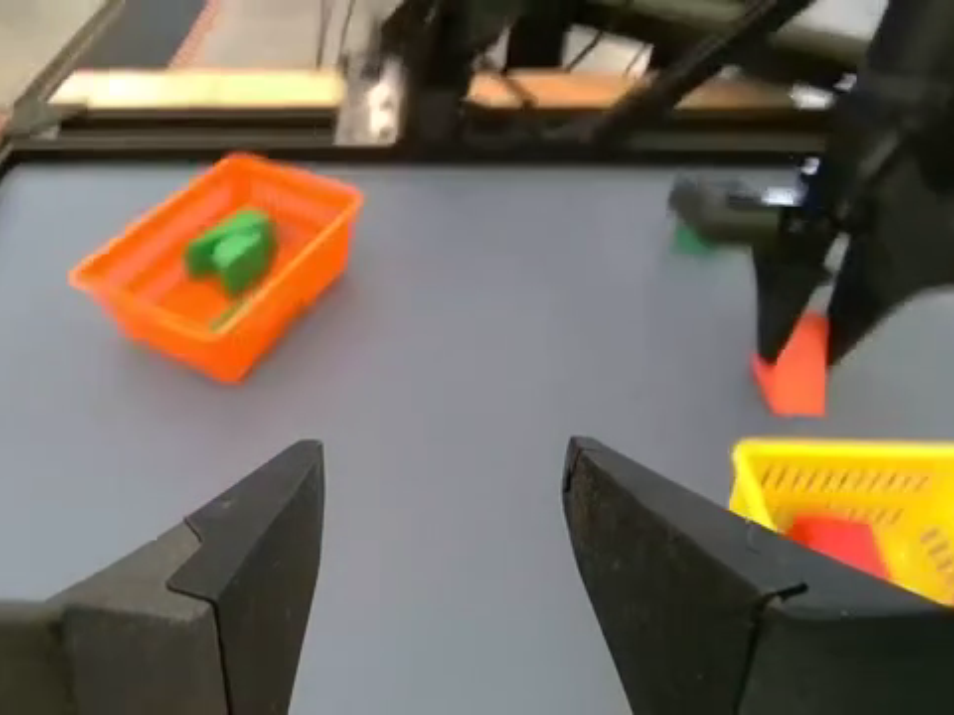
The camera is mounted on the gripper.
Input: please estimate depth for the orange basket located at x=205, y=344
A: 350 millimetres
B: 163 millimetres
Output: A
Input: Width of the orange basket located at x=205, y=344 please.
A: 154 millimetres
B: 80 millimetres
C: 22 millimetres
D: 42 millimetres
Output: A
